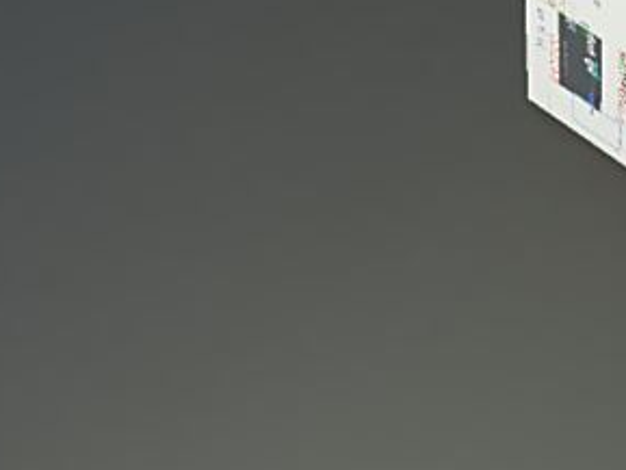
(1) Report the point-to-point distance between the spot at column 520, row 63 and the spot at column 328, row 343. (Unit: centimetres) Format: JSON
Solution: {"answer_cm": 12.0}
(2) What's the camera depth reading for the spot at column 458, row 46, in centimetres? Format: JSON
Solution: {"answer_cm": 52.9}
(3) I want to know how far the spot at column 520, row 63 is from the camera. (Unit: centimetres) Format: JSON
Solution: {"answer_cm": 52.0}
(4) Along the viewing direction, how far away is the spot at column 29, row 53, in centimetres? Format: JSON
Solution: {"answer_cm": 55.1}
